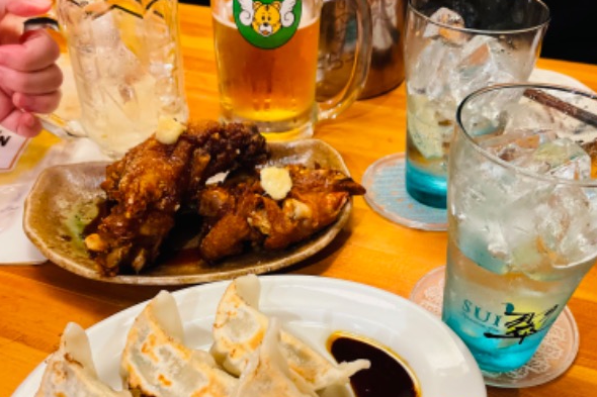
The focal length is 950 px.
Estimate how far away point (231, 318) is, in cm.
44.8
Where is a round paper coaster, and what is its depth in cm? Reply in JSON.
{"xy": [538, 364], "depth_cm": 47.2}
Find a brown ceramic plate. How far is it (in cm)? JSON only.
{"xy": [177, 266], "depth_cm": 52.0}
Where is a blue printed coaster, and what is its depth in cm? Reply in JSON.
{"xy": [398, 196], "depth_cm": 59.0}
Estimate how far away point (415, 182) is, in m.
0.582
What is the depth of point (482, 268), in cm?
44.0
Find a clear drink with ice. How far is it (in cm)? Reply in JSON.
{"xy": [533, 211], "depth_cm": 41.5}
